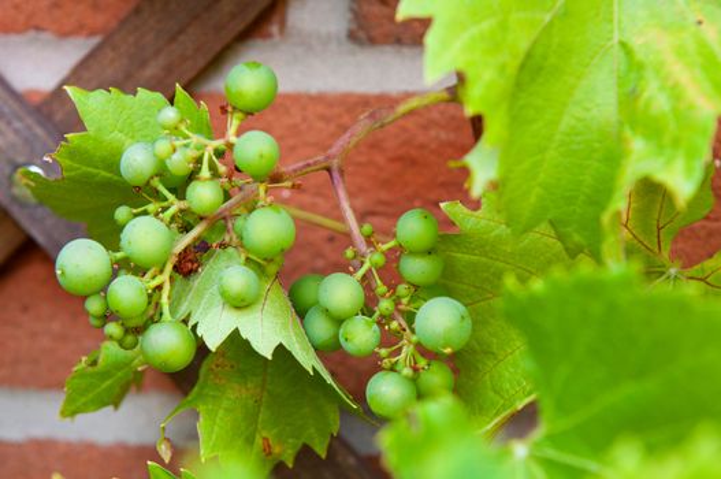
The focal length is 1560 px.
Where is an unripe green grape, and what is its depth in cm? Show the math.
Position in the image: (84, 267)
Edge pixels: (59, 282), (107, 252)
Apparent span = sqrt((107 - 59)**2 + (282 - 252)**2) = 57 px
Actual span ~ 1.1 cm
Depth = focal length * actual span / apparent span = 1560 * 1.1 / 57 = 30.1 cm
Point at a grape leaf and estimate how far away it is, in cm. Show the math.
Position in the image: (482, 299)
Edge pixels: (490, 197), (490, 427)
Apparent span = 427 - 197 = 230 px
Actual span ~ 4.8 cm
Depth = focal length * actual span / apparent span = 1560 * 4.8 / 230 = 32.6 cm
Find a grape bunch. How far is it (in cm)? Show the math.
Position in the image: (184, 226)
Edge pixels: (112, 338), (274, 75)
Apparent span = sqrt((274 - 112)**2 + (338 - 75)**2) = 309 px
Actual span ~ 6.0 cm
Depth = focal length * actual span / apparent span = 1560 * 6.0 / 309 = 30.3 cm
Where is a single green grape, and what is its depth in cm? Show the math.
Position in the image: (443, 325)
Edge pixels: (420, 307), (465, 342)
Apparent span = sqrt((465 - 420)**2 + (342 - 307)**2) = 57 px
Actual span ~ 1.1 cm
Depth = focal length * actual span / apparent span = 1560 * 1.1 / 57 = 30.1 cm
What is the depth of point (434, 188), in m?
0.417
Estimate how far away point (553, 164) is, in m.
0.288
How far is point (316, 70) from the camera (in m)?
0.416
